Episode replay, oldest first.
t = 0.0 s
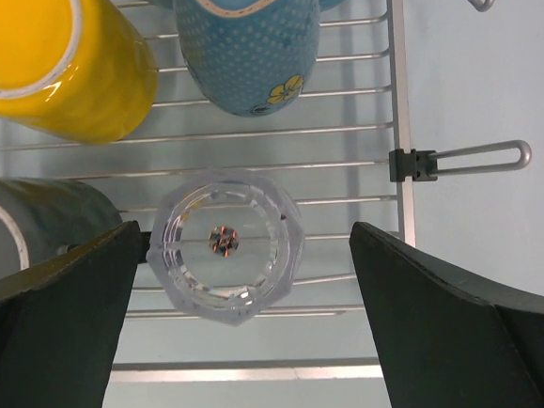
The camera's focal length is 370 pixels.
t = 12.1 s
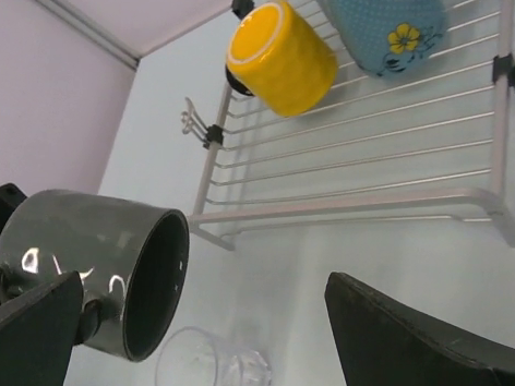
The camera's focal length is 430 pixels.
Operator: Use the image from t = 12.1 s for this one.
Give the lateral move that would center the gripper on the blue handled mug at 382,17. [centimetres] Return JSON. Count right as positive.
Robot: {"right_cm": 14.1}
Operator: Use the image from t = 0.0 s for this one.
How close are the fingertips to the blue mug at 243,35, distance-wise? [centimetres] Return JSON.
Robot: {"answer_cm": 8.0}
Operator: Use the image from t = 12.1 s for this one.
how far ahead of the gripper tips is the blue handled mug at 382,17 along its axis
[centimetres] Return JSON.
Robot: {"answer_cm": 26.3}
